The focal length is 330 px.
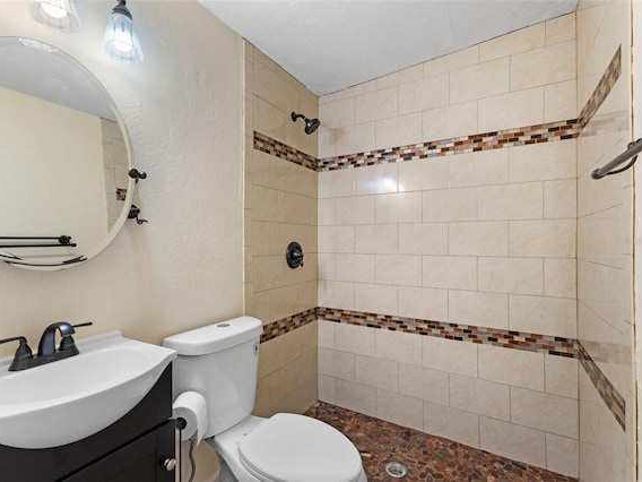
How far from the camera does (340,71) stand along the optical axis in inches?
83.4

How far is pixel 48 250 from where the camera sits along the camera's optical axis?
3.19 ft

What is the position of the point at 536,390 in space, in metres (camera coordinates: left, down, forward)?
(-1.11, 0.78, 1.78)

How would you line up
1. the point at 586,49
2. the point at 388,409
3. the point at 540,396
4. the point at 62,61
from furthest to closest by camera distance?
the point at 388,409 > the point at 540,396 > the point at 586,49 > the point at 62,61

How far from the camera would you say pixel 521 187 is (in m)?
1.81

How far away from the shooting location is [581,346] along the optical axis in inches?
63.3

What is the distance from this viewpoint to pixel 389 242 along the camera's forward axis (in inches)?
85.7

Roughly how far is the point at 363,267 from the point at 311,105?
120 centimetres

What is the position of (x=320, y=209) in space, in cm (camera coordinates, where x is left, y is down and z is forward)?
(1, -23, 244)

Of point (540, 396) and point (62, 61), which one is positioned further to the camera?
point (540, 396)

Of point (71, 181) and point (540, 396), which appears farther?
point (540, 396)

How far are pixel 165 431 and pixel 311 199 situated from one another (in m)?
1.67

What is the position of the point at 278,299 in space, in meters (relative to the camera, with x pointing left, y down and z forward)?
(0.26, 0.36, 2.02)

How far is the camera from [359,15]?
1.61m

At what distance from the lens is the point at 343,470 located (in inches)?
44.9

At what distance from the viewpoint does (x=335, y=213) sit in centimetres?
238

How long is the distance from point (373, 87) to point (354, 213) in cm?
84

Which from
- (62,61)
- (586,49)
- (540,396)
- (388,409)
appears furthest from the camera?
(388,409)

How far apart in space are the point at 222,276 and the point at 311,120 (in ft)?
3.65

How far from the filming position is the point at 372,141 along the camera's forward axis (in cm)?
224

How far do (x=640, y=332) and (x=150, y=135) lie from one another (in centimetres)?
168

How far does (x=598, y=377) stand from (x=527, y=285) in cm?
56

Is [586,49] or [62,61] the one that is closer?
[62,61]
